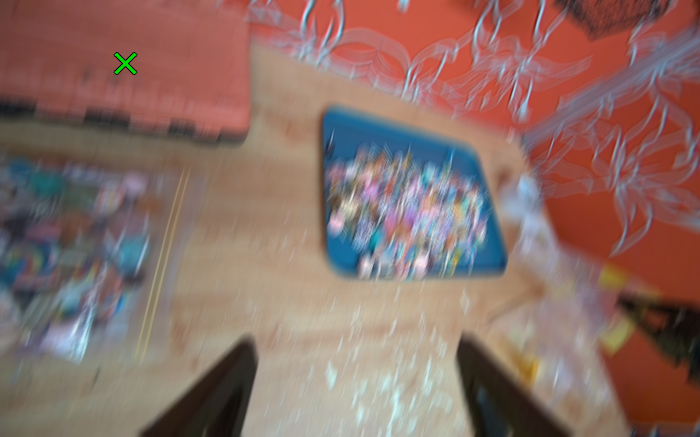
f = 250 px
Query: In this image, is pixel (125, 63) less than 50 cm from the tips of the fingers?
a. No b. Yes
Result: b
